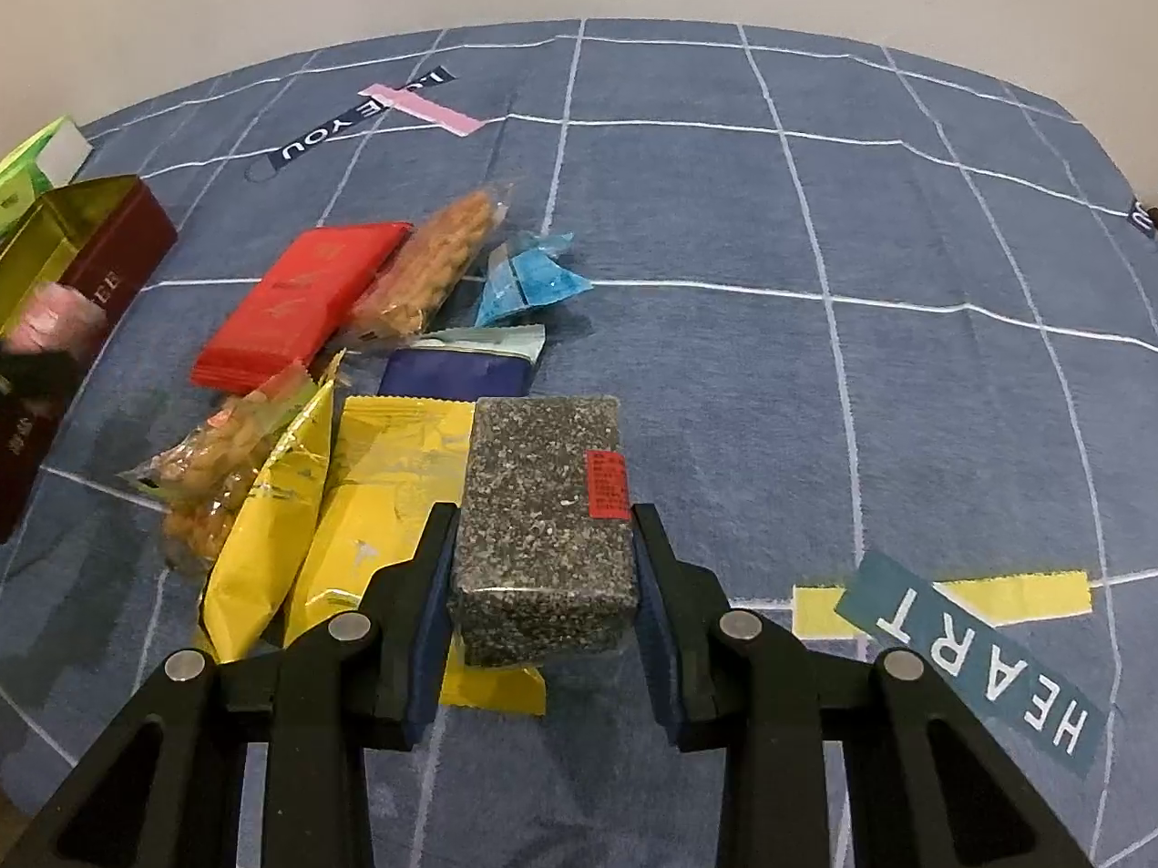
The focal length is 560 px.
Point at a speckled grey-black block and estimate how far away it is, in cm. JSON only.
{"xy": [546, 505], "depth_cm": 10.8}
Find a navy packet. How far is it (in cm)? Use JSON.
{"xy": [455, 372], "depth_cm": 19.6}
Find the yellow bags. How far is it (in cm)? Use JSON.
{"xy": [363, 514], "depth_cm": 14.8}
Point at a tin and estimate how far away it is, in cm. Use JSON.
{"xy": [117, 239], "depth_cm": 25.4}
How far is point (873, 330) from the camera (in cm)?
20.3
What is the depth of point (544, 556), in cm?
9.9
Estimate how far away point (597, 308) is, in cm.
22.4
